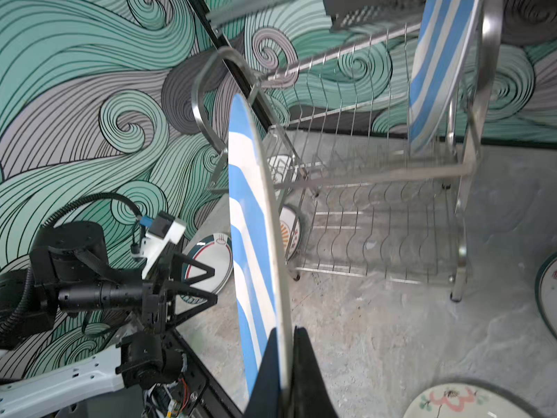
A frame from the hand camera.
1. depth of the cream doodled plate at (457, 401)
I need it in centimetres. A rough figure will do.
33 centimeters
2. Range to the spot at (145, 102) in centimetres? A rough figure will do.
68 centimeters
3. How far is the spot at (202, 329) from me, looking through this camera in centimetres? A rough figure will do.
60 centimeters
